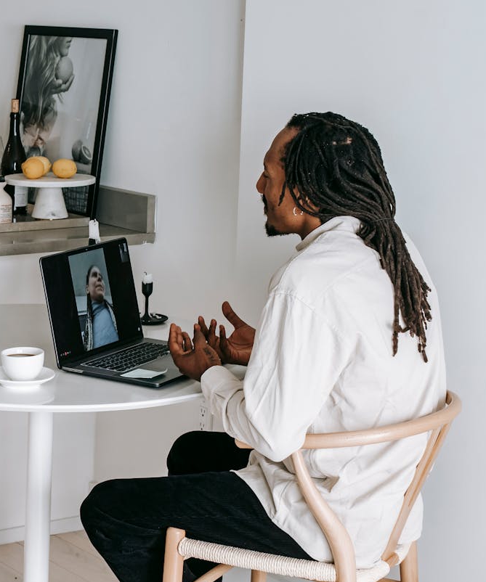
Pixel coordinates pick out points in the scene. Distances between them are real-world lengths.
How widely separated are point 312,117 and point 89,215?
55.0 inches

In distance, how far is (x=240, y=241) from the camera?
235cm

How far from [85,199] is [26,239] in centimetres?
31

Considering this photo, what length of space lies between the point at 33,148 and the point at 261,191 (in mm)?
1554

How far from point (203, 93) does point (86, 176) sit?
533 mm

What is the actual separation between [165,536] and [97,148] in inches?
59.9

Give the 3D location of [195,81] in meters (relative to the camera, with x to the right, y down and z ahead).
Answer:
(-0.14, -0.61, 2.56)

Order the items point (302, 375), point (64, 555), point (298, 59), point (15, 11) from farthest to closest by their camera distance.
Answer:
point (15, 11), point (64, 555), point (298, 59), point (302, 375)

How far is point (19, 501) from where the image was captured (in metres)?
2.74

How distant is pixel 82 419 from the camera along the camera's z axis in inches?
112

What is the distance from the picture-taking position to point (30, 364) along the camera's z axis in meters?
1.70

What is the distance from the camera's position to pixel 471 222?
6.05ft

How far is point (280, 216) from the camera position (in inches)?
67.3

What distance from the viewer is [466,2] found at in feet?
5.89

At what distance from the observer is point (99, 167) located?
2.86 m

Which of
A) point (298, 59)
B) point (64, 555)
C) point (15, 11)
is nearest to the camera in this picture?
point (298, 59)

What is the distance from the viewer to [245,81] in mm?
2282

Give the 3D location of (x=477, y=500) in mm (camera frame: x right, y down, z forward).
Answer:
(499, 446, 1896)

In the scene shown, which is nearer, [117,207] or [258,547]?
[258,547]

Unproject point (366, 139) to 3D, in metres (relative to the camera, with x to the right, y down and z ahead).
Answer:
(0.23, -0.29, 1.67)

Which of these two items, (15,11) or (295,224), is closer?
(295,224)

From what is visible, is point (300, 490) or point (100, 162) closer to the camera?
point (300, 490)

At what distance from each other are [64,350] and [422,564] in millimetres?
936
